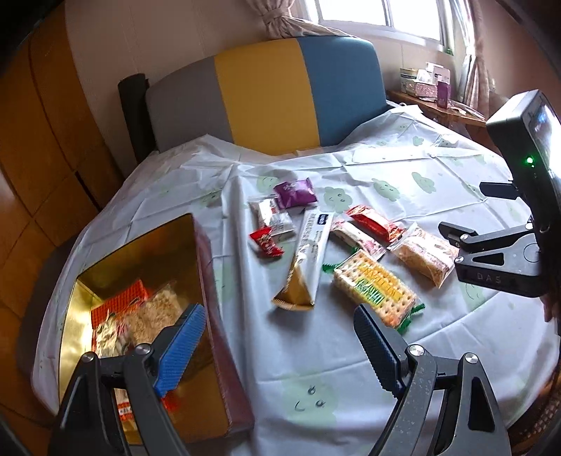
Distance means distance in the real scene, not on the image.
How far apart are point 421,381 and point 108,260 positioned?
399 millimetres

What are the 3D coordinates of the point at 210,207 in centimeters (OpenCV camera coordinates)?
(-12.0, -6.6, 36.3)

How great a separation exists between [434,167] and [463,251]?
35.8 centimetres

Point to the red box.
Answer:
(221, 338)

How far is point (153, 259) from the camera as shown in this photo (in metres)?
0.31

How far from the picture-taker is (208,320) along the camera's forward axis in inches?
6.50

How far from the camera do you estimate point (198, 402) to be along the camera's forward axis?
161mm

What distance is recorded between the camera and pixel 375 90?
0.72 metres

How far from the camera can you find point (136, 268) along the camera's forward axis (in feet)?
0.99

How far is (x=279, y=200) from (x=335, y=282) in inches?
6.00

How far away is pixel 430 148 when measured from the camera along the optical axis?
0.41 m

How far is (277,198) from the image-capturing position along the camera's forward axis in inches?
12.87

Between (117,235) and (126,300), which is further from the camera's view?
(117,235)

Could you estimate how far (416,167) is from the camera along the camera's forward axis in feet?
1.20

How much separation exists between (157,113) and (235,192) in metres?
0.81

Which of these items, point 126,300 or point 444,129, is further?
point 444,129

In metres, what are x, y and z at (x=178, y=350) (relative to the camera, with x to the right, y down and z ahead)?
(-0.043, 0.045, 0.078)

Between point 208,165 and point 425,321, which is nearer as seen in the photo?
point 425,321
